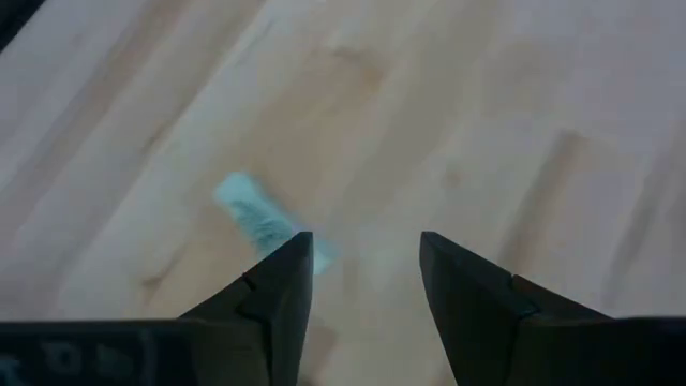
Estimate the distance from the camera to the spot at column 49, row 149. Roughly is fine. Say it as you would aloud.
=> Twenty centimetres.
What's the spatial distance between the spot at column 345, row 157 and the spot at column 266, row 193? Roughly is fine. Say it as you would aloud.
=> Four centimetres.
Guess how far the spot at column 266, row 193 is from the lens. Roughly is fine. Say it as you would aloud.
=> Eighteen centimetres.
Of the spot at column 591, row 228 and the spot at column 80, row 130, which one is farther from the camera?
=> The spot at column 80, row 130.
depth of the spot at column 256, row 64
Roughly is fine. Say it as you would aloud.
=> Twenty centimetres.
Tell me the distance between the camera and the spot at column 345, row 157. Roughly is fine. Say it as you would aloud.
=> Eighteen centimetres.
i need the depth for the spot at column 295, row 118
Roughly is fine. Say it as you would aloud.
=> Nineteen centimetres.
